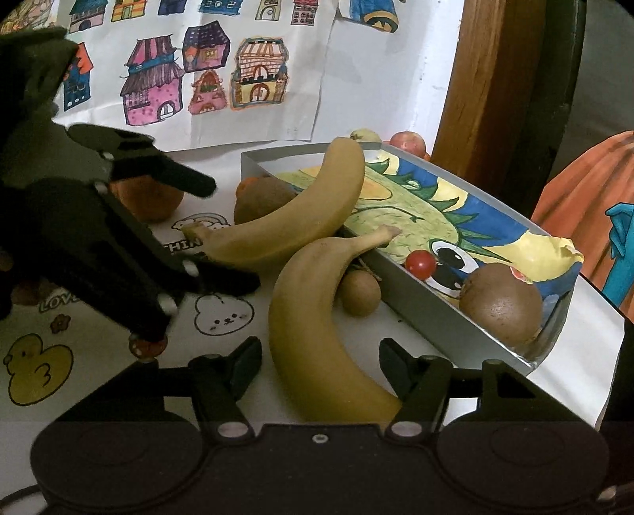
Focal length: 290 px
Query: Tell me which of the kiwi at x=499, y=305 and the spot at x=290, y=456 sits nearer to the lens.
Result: the spot at x=290, y=456
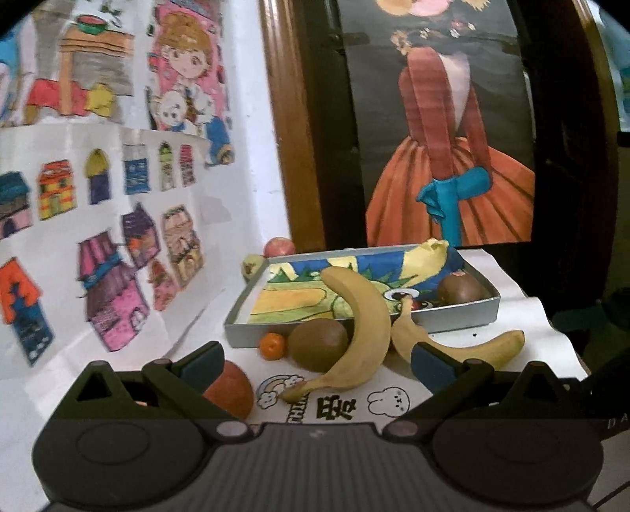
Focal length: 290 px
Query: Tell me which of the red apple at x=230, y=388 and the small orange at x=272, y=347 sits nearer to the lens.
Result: the red apple
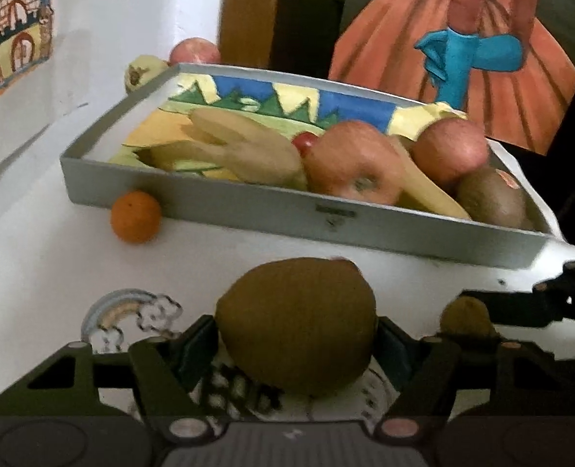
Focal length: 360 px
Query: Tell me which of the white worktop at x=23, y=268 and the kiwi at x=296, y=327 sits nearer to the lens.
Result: the kiwi
